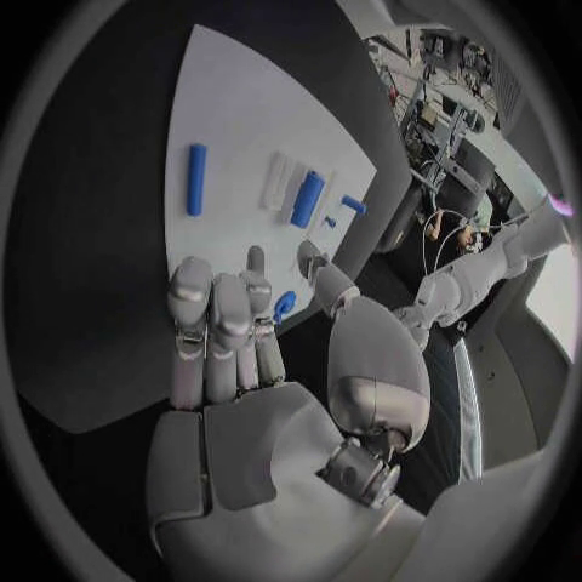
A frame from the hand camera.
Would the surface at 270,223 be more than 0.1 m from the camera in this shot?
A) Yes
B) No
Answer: A
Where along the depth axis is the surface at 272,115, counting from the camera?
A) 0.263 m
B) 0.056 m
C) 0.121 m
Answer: C
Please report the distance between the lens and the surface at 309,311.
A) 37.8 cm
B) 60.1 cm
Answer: B
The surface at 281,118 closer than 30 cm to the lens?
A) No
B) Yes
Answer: B
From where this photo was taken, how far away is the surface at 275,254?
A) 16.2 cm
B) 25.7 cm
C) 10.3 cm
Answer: B
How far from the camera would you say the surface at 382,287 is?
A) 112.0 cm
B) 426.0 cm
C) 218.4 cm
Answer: C
